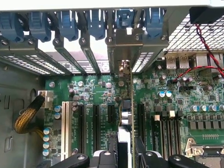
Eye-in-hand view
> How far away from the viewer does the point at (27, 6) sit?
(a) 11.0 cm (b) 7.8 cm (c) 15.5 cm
b
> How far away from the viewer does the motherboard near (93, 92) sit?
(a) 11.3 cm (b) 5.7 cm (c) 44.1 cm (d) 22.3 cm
d
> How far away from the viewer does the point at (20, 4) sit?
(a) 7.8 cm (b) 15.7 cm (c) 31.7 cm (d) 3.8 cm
a
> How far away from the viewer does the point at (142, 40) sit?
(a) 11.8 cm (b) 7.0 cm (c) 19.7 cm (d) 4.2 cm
a
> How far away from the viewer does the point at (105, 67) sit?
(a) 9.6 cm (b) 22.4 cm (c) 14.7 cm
b
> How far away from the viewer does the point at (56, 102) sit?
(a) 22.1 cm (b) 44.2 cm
a
